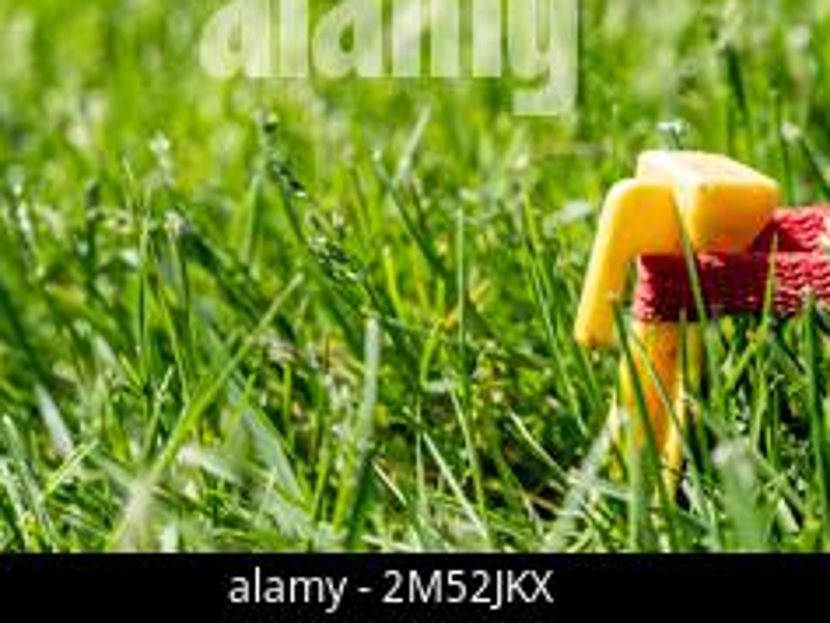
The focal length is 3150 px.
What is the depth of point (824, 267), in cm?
99.7
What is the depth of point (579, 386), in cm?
107.3
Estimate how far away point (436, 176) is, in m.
1.264
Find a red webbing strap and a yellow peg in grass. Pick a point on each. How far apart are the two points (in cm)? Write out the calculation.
Red webbing strap: pixel (821, 271), depth: about 99.8 cm
Yellow peg in grass: pixel (667, 229), depth: about 98.7 cm
Gap in the image plane: about 5.2 cm
Depth gap = 99.8 - 98.7 = 1.1 cm
Straight-line distance = sqrt(gap in the image plane^2 + depth gap^2) = sqrt(5.2^2 + 1.1^2) = 5.3 cm
